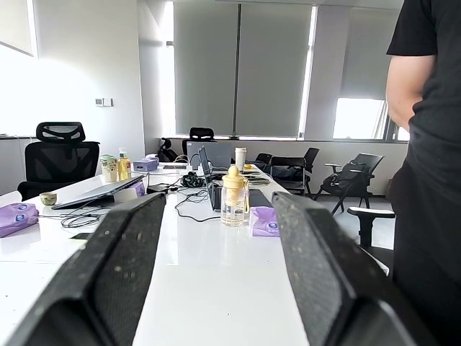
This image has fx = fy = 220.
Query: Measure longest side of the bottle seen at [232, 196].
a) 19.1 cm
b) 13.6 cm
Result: a)
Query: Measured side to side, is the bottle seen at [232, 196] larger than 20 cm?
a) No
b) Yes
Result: a)
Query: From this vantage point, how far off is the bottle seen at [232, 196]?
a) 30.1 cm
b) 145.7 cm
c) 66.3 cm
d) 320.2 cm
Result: c)
